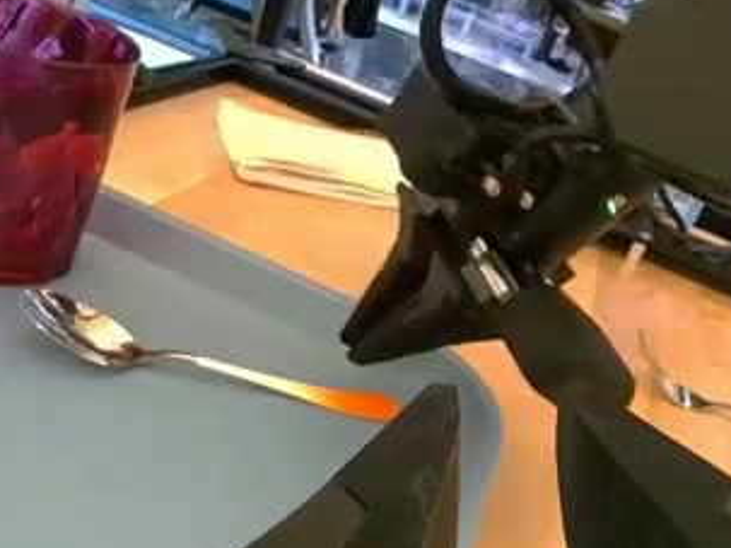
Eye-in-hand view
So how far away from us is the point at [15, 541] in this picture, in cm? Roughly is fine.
26 cm.
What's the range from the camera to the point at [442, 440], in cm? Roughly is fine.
9 cm.
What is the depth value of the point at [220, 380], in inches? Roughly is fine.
14 in.
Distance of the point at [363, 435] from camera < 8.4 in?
No.
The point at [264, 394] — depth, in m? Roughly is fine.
0.37 m.
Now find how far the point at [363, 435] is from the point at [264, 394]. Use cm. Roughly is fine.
5 cm.
